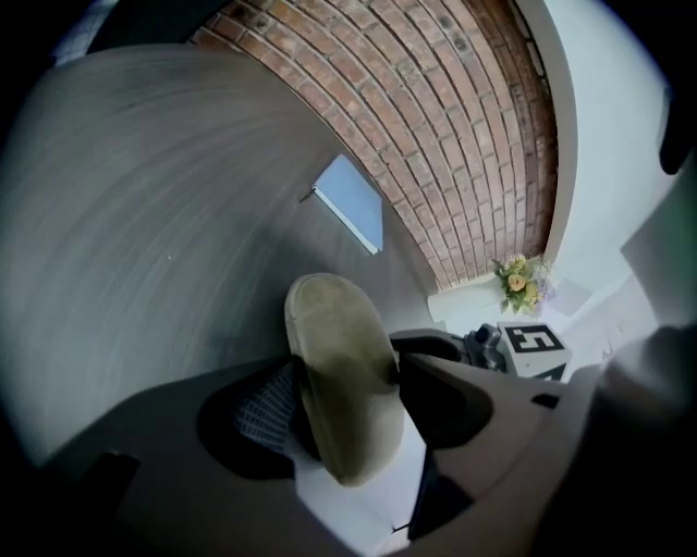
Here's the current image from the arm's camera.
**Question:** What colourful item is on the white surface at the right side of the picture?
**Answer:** A bunch of flowers

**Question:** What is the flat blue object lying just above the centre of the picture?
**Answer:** It appears to be a blue notebook.

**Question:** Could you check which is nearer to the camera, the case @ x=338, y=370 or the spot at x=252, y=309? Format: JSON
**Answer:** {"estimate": "case @ x=338, y=370"}

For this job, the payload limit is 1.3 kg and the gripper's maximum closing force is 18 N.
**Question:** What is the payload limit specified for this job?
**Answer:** The payload limit is 1.3 kg.

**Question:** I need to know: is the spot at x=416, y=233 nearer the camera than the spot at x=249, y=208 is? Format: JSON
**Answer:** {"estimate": false}

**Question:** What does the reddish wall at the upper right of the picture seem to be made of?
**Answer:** Bricks and mortar

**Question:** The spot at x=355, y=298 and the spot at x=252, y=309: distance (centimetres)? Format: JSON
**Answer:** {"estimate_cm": 7.0}

